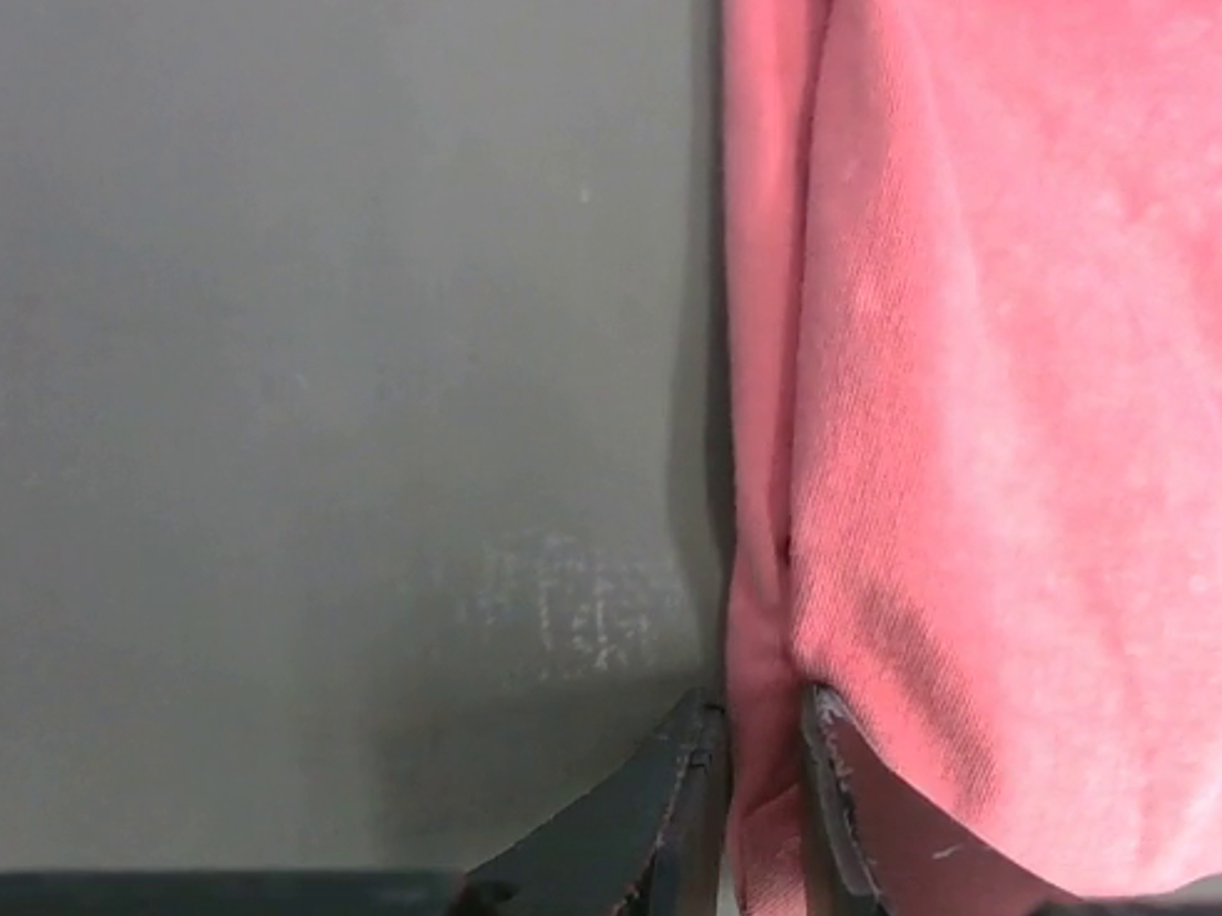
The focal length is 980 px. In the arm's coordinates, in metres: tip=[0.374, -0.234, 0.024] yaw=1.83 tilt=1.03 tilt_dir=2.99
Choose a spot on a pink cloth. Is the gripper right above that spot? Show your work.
Pink cloth: at (1131, 292)
Spot straight below the gripper: (755, 711)
Offset right in the picture ~ 0.061 m
Offset up in the picture ~ 0.070 m
Picture right, in the arm's axes = (cos(yaw), sin(yaw)) = (cos(1.83), sin(1.83)) = (-0.256, 0.967)
Picture up, in the arm's axes = (-sin(yaw), cos(yaw)) = (-0.967, -0.256)
Move = offset right * picture right + offset up * picture up = 0.061 * (-0.256, 0.967) + 0.070 * (-0.967, -0.256) = (-0.083, 0.041) m
New position = tip + move = (0.374, -0.234) + (-0.083, 0.041) = (0.291, -0.193) m
Distance to move = sqrt((-0.083)**2 + 0.041**2) = 0.093 m
Lined up (within 0.02 m)? 0.093 >= 0.02, so no
